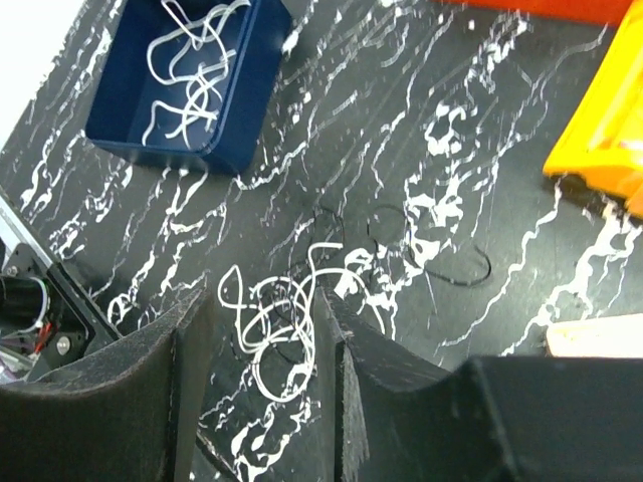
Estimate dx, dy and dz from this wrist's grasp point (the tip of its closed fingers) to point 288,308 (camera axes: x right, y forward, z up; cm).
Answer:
(-0.8, 22.2, -3.9)

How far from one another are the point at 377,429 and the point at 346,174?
1.080 ft

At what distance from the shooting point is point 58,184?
1.771 ft

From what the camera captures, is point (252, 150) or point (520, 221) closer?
point (520, 221)

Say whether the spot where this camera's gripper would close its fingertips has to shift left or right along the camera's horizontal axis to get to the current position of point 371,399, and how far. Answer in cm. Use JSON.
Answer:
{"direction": "right", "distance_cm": 2.8}

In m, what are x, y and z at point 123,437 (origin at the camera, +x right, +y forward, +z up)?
(-0.030, 0.064, -0.030)

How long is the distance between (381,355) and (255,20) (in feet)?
1.247

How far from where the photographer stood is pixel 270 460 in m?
0.347

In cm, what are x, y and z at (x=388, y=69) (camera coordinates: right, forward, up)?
(5.6, 38.1, 14.7)

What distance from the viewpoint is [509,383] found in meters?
0.034

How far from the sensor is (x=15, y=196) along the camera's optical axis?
1.887 feet

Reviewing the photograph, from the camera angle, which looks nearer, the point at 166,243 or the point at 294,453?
the point at 294,453

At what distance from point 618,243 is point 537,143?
85 mm

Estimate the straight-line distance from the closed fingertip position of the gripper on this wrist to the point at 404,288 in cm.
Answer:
20.5

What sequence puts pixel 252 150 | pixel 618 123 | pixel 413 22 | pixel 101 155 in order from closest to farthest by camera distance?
pixel 618 123, pixel 413 22, pixel 252 150, pixel 101 155

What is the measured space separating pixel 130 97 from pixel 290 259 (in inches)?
11.44

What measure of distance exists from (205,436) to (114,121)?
0.352 meters

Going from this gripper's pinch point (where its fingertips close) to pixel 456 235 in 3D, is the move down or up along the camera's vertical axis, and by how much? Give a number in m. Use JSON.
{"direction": "up", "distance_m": 0.023}

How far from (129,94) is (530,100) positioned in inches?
16.23

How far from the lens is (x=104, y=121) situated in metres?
0.464

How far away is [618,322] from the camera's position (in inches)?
10.90

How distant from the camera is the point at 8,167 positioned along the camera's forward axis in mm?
599

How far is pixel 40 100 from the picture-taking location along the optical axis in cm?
59.9

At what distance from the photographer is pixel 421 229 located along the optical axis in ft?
1.115

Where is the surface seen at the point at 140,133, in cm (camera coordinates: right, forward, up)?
(-21.1, 48.9, 12.5)

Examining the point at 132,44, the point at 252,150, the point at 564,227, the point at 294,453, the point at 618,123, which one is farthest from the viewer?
the point at 132,44

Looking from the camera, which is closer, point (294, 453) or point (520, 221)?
point (520, 221)
